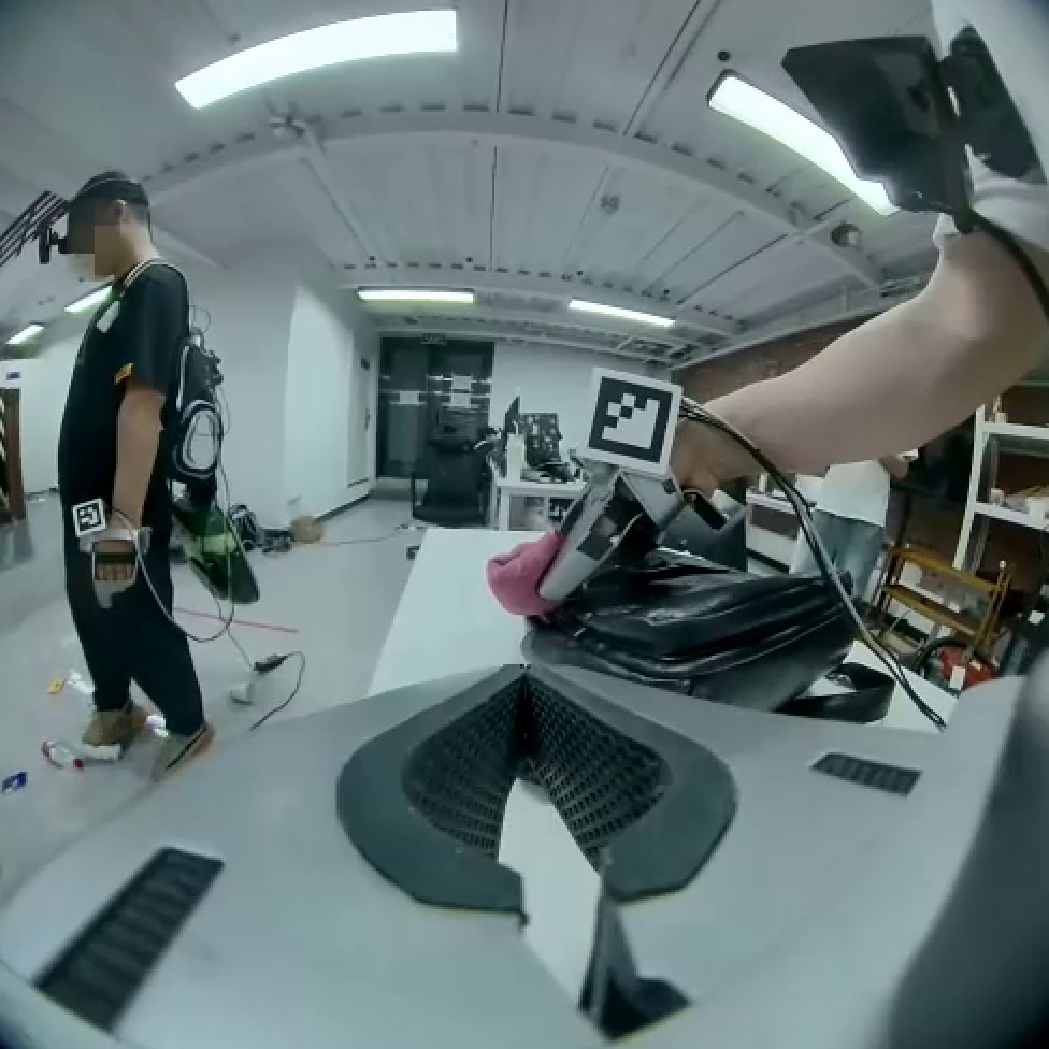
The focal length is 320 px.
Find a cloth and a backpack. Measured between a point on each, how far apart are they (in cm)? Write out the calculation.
Cloth: at (523, 581), depth: about 26.3 cm
Backpack: at (710, 628), depth: about 16.2 cm
Offset across the image: about 10.4 cm
Depth offset = 26.3 - 16.2 = 10.1 cm
Total distance = sqrt(offset across the image^2 + depth offset^2) = sqrt(10.4^2 + 10.1^2) = 14.5 cm
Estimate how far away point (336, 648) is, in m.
1.385
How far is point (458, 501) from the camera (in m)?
2.712
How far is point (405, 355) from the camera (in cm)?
451.4
